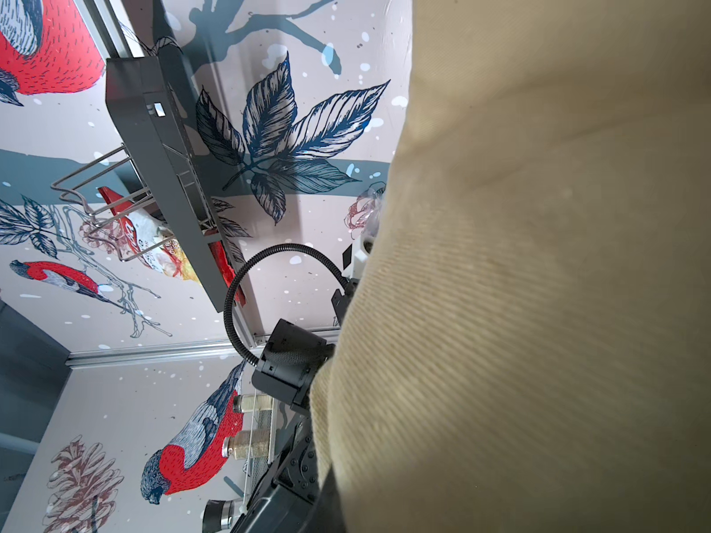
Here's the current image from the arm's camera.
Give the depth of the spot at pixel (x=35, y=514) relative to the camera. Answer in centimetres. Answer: 79.3
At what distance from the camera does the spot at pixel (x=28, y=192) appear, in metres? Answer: 0.599
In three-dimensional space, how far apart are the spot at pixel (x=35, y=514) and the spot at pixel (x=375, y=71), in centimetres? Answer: 122.2
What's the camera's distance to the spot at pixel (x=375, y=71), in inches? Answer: 19.0
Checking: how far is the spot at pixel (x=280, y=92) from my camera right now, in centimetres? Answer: 50.8
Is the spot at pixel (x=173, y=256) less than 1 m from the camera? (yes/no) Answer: yes
